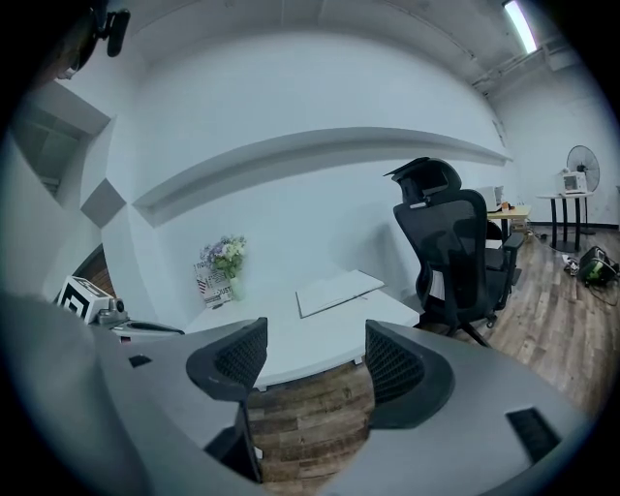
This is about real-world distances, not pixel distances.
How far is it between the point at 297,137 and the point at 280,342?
0.874 meters

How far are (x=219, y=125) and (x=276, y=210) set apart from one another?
1.847 feet

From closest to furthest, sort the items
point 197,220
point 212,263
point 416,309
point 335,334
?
point 335,334, point 212,263, point 197,220, point 416,309

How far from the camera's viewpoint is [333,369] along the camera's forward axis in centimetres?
24.1

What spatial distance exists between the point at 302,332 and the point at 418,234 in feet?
2.374

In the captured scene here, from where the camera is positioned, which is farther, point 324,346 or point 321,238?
point 321,238

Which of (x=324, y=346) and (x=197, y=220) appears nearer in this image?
(x=324, y=346)

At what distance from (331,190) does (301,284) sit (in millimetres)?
578

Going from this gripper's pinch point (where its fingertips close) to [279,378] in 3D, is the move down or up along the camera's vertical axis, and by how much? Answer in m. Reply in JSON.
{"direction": "down", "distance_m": 0.193}

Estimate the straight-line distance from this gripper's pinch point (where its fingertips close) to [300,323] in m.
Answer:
0.328

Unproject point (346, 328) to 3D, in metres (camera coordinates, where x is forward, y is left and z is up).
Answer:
(0.315, -0.080, -0.188)

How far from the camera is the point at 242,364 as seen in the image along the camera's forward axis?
62mm

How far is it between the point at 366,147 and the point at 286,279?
997mm

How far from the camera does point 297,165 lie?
78.3 cm

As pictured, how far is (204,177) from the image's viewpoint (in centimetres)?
69.6

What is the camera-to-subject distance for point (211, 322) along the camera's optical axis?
1.721 ft

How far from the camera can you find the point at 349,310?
384mm

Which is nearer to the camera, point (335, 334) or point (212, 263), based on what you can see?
point (335, 334)

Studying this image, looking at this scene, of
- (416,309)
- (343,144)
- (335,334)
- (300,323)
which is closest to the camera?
(335,334)

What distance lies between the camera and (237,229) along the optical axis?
75.9 cm

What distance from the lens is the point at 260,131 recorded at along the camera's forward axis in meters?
0.584

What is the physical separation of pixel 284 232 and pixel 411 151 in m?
1.147

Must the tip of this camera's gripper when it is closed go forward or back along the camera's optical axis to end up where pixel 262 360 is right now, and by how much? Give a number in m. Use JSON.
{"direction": "back", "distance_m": 0.029}

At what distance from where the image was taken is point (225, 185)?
0.729 metres

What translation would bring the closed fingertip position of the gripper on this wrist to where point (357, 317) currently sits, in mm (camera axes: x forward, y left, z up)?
(238, -124, -121)

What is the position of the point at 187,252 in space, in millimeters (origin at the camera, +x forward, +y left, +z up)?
(718, 741, -21)

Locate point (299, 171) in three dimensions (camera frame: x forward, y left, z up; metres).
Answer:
(0.788, 0.071, 0.445)
